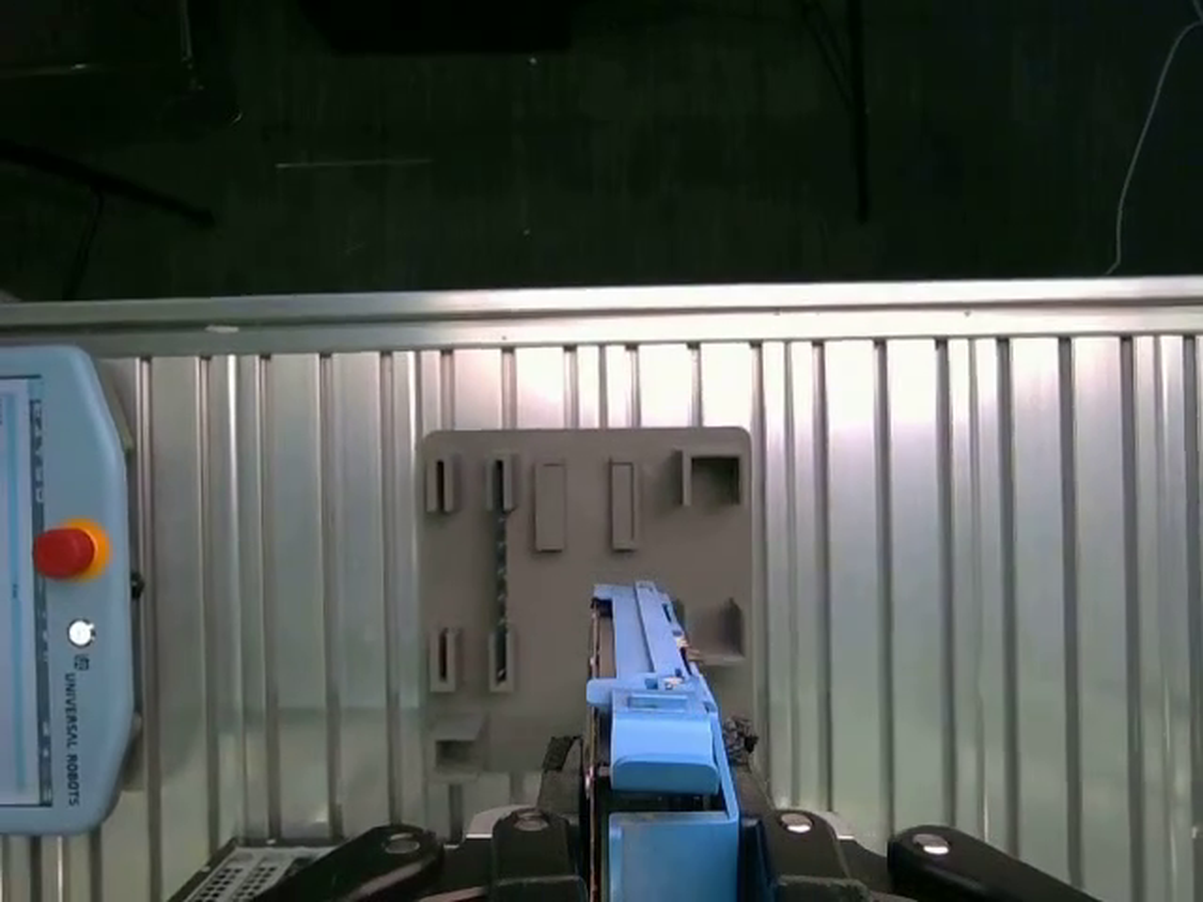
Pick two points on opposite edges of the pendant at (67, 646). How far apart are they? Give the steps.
Actual size ≈ 29.1 cm
Endpoints: (67, 346), (67, 835)
Size in the image = 835 − 346 = 489 px
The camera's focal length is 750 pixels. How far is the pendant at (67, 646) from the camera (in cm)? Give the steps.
Distance = focal length × actual size ÷ size in the image = 750 × 29.1 ÷ 489 = 44.6 cm
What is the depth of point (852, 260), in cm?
128.1
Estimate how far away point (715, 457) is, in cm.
45.0
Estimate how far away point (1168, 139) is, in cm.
130.2
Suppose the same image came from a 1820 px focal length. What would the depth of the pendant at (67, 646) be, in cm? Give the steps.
Distance = focal length × actual size ÷ size in the image = 1820 × 29.1 ÷ 489 = 108.3 cm
